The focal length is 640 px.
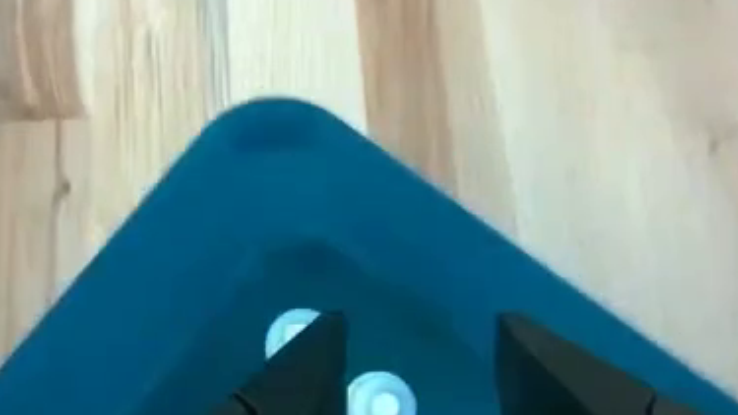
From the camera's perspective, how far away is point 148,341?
0.16 metres

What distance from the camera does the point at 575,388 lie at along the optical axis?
0.248 feet

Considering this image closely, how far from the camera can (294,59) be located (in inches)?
8.48

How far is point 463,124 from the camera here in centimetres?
21.2

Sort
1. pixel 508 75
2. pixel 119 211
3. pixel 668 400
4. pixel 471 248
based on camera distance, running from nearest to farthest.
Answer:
pixel 668 400 < pixel 471 248 < pixel 119 211 < pixel 508 75

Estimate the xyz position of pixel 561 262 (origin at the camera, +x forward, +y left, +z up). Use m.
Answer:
(0.199, -0.060, -0.017)

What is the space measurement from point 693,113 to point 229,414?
20.2 centimetres

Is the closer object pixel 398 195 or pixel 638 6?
pixel 398 195

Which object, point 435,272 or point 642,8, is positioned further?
point 642,8

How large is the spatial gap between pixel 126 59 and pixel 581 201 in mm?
155

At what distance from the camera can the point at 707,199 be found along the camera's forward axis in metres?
0.21

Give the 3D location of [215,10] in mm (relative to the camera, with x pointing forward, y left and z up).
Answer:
(219, 52, 67)

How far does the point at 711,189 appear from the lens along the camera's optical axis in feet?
0.69

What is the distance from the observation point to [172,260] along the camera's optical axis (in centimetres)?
15.2

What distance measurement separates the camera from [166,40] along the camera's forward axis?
0.21 meters

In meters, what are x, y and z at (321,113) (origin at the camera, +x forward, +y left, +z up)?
(0.136, 0.010, 0.020)

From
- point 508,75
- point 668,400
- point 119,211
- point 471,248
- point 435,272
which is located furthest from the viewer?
point 508,75

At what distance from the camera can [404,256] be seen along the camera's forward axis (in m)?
0.18

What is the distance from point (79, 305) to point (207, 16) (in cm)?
12.4

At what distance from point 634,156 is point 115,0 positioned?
7.16 inches

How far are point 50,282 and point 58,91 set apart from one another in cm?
6.3

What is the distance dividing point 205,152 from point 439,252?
2.40 inches
